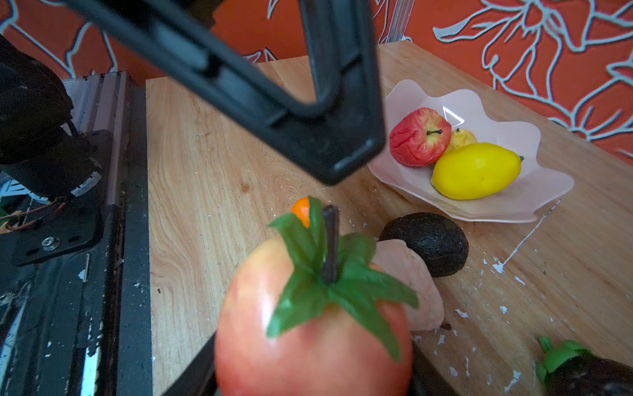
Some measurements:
Write the position of the yellow lemon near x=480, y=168 relative to the camera as x, y, z, in cm, using the axes x forward, y right, z up.
[24.9, 19.2, 2.6]
Give the red apple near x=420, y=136's coordinates in the camera frame, in cm, with axes x forward, y right, z up.
[28.6, 14.4, 6.8]
